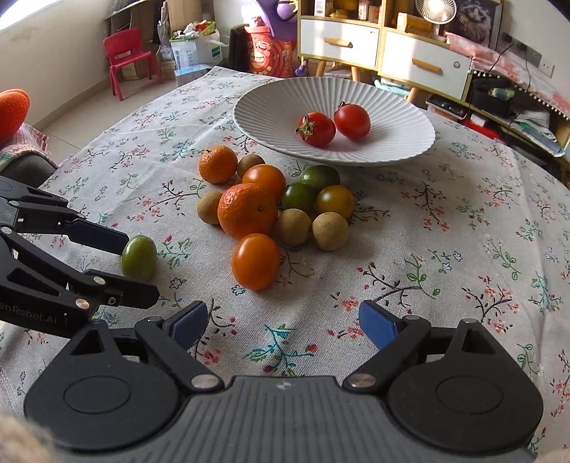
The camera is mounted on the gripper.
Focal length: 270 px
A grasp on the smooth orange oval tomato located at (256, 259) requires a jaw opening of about 30 mm.
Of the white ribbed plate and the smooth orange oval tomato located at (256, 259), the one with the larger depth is the white ribbed plate.
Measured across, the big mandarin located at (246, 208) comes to 40 mm.
